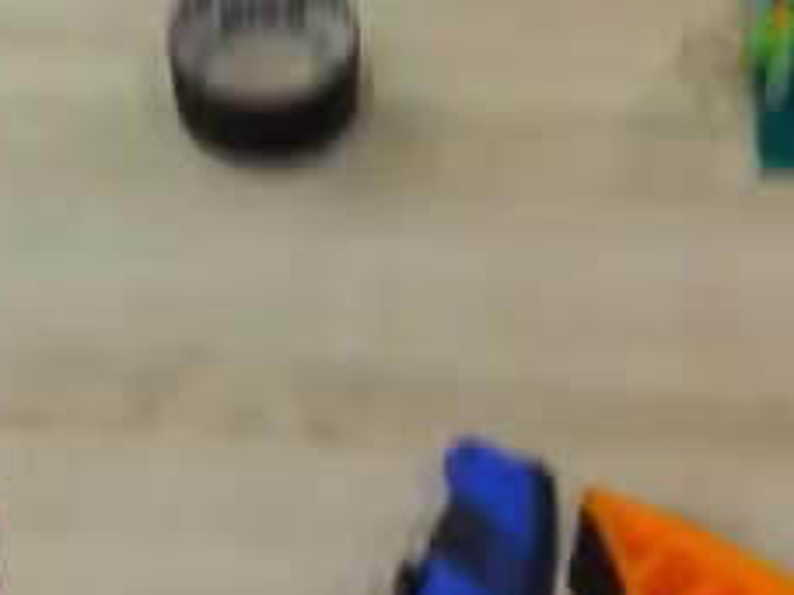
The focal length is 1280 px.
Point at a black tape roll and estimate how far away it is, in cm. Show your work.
Position in the image: (260, 43)
Edge pixels: (169, 59), (358, 59)
Apparent size = 358 − 169 = 189 px
Physical size ≈ 8.1 cm
Depth = focal length × physical size ÷ apparent size = 1280 × 8.1 ÷ 189 = 54.9 cm
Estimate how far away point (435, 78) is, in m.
0.599
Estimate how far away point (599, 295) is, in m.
0.543
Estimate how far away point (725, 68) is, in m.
0.596
